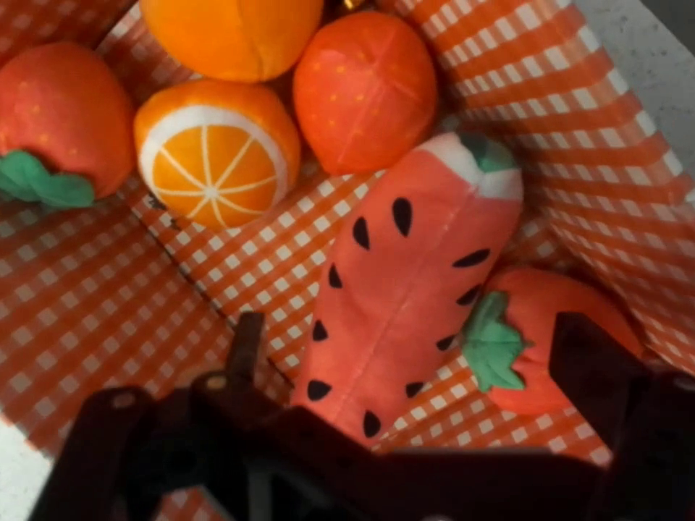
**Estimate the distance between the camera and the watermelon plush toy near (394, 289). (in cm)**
Around 17.3 cm.

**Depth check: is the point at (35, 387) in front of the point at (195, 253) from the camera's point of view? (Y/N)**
Y.

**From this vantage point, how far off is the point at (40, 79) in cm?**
Around 15.6 cm.

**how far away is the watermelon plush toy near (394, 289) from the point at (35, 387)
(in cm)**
Around 11.7 cm.

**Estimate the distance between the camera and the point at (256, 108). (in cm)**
Around 16.6 cm.

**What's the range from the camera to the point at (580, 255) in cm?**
Around 20.1 cm.

